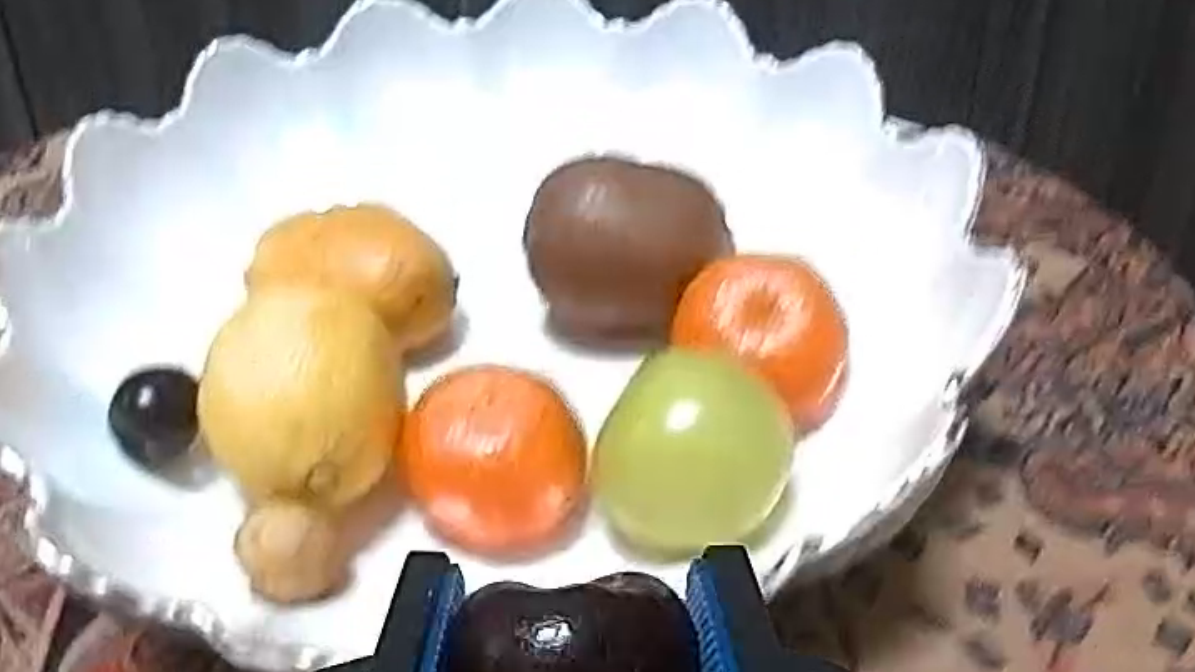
1. Which one is more distant from the lens: the white scalloped bowl located at (422, 114) or the lemon located at (302, 392)?
white scalloped bowl
2. narrower than 30 mm, the lemon located at (302, 392)? Write 1 for yes and 0 for no.
0
3. What distance separates the white scalloped bowl located at (422, 114) from the lemon located at (302, 392) (mm)?
172
